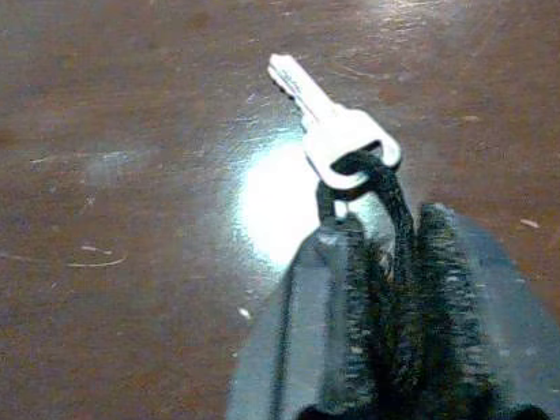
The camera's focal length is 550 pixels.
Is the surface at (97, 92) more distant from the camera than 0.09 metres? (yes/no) yes
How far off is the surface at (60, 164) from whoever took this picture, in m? The camera is 0.148 metres from the surface at (60, 164).
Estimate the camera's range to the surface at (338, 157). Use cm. The surface at (338, 157) sits about 10.8 centimetres away.
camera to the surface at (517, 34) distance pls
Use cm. Maybe 15.0 centimetres.
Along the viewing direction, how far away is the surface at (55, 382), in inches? 4.6 inches.
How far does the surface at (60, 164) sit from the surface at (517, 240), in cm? About 11.4 centimetres, straight-line.
